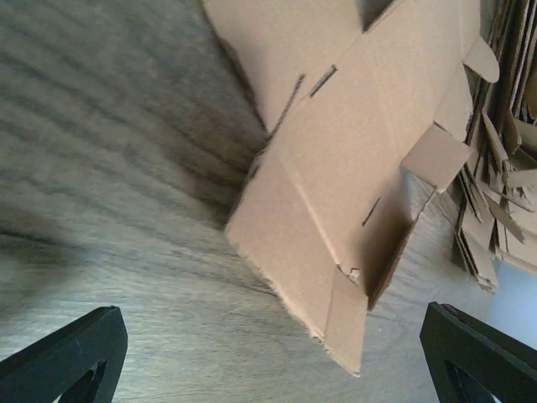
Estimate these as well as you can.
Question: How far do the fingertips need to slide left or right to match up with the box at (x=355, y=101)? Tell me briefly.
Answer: 52 millimeters to the right, approximately.

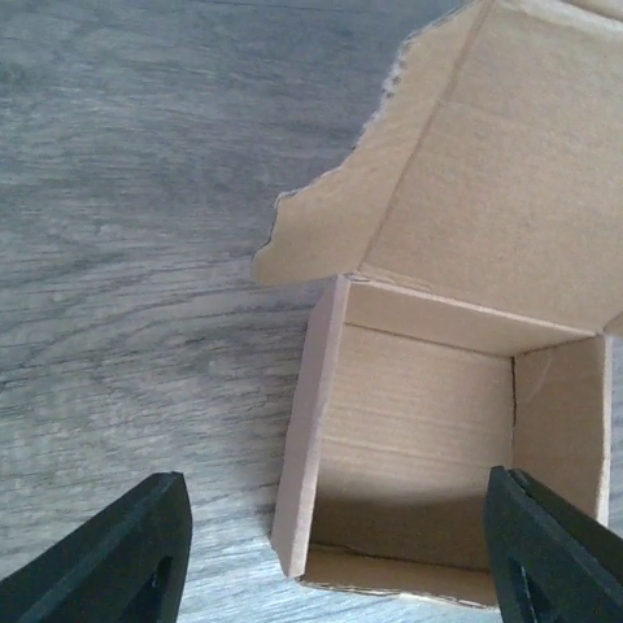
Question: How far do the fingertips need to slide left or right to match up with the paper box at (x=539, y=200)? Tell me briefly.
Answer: 57 millimeters to the right, approximately.

